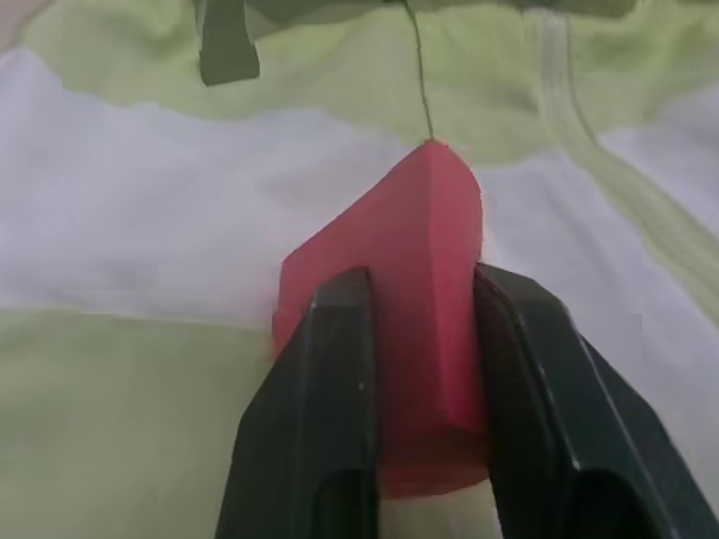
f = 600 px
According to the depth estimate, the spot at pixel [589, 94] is 23.2 cm from the camera.
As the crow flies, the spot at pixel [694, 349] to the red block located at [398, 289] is 8.0 cm.
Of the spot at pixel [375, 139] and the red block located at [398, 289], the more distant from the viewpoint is the spot at pixel [375, 139].
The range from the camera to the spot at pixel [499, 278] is 8.4 cm.
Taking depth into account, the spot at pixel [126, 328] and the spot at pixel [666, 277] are 12.7 cm apart.
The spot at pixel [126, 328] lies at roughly 11.7 cm from the camera.
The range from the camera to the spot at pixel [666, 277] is 14.9 cm.
